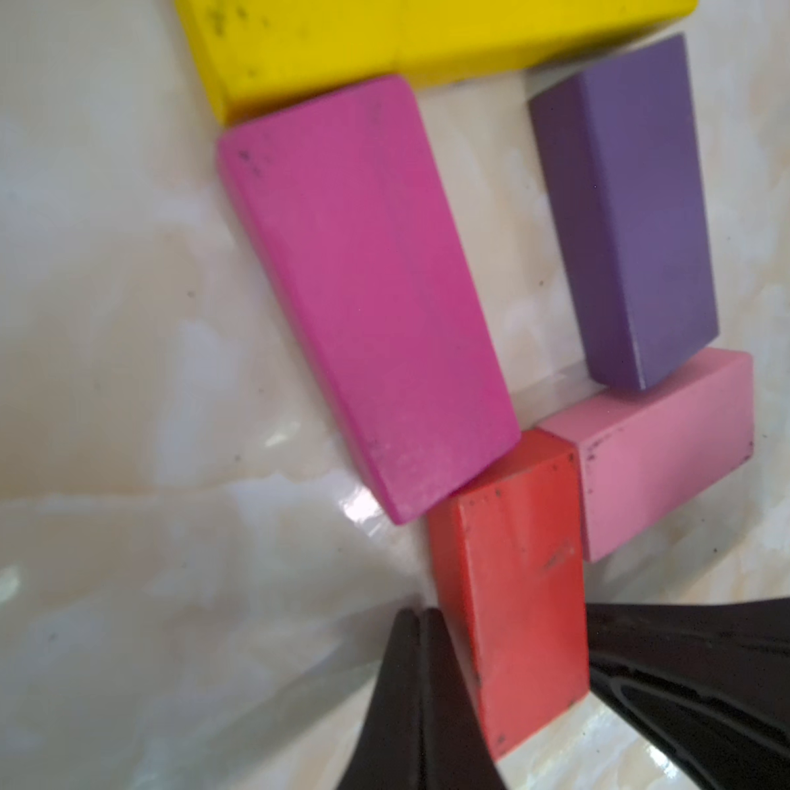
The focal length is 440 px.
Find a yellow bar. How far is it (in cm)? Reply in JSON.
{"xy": [411, 41], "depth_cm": 6.1}
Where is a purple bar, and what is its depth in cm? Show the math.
Position in the image: (636, 212)
Opposite edges: (557, 233), (704, 204)
Apparent size = √((704 − 557)² + (233 − 204)²) = 150 px
True size ≈ 3.1 cm
Distance = focal length × true size / apparent size = 440 × 3.1 / 150 = 9.1 cm
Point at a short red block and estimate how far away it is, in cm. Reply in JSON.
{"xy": [513, 601], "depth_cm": 8.6}
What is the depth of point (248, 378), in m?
0.073
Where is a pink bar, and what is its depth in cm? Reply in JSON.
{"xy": [665, 458], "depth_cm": 10.2}
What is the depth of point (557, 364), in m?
0.103
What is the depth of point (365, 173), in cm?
6.2
